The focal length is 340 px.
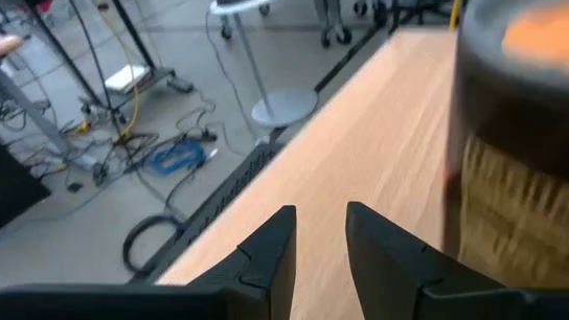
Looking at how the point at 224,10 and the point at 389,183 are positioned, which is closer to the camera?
the point at 389,183

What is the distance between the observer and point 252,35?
3114mm

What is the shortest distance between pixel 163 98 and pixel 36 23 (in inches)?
34.40

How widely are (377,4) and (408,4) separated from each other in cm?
28.2

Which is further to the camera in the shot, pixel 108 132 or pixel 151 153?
pixel 108 132

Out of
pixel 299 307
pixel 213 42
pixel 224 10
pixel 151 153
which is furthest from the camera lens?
pixel 213 42

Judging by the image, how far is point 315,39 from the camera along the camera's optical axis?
2669 mm

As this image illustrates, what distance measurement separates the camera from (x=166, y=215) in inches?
61.32

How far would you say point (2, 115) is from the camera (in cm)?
203.2

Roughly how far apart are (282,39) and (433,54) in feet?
9.04

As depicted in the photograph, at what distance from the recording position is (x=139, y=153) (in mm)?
2067

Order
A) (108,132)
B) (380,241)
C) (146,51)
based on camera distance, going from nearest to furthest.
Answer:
(380,241) → (108,132) → (146,51)

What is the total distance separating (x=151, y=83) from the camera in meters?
2.61

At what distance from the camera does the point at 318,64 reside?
7.696 feet

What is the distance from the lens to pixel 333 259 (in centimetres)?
14.5

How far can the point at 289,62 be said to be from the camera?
2478 millimetres

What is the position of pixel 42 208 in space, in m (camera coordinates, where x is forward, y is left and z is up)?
(1.890, 1.333, -0.268)

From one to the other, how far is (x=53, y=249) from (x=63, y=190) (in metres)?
0.47

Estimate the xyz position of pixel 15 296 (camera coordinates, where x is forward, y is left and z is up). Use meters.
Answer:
(0.035, 0.027, -0.014)

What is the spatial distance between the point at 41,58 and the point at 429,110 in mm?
4122

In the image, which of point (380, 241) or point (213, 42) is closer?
point (380, 241)

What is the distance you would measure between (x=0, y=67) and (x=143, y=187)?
985 millimetres

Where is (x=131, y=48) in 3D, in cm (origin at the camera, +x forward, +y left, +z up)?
(303.1, 135.7, 98.8)
